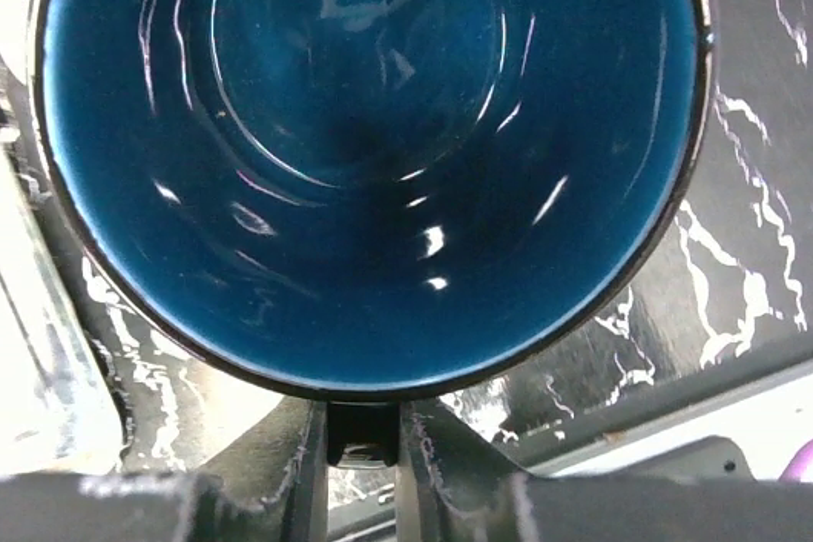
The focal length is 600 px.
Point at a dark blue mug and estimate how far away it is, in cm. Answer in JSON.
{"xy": [367, 154], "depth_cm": 15.0}
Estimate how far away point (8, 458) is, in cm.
38.3
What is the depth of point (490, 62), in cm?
13.8
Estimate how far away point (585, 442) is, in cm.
34.0
